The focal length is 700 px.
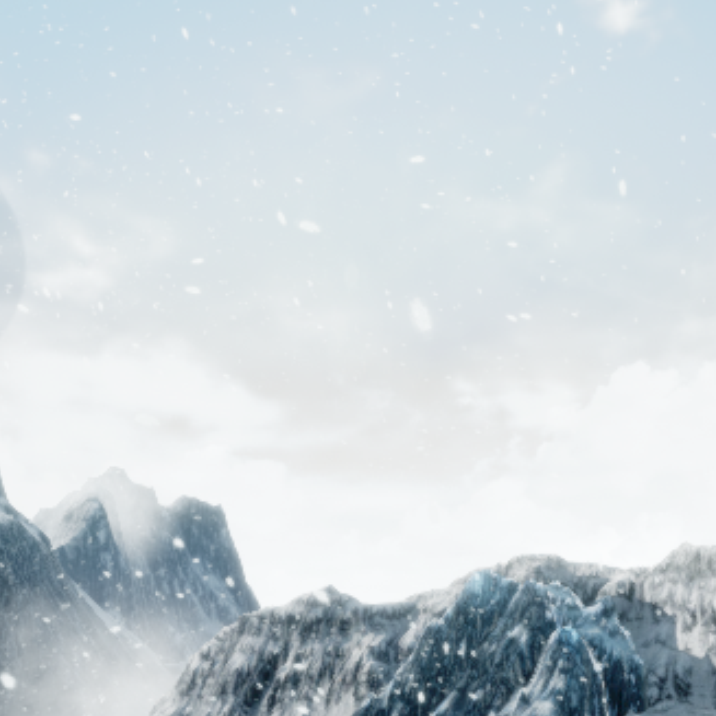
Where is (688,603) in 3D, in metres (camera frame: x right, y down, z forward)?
(7.92, 5.85, 15.72)

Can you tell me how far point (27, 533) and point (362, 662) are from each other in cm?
3099

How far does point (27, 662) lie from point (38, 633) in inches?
69.9

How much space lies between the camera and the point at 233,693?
63.5 feet

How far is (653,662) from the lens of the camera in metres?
14.8

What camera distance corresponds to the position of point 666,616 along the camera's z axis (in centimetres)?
1602

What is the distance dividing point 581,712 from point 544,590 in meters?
3.94

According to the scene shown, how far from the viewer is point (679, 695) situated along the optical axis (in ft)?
44.3

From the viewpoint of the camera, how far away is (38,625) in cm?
3880

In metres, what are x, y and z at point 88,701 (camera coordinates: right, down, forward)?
(-12.77, 16.96, 36.75)

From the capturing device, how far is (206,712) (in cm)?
1914

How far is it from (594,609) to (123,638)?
40260mm

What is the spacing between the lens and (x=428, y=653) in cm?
1585

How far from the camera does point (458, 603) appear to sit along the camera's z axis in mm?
17094

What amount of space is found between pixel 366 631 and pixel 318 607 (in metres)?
1.69

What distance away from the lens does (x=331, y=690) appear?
60.9 ft

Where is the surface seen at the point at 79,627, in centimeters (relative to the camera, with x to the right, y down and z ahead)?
(-1476, 1486, 4111)

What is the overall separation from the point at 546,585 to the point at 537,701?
492 cm

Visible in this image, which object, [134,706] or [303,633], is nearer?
[303,633]
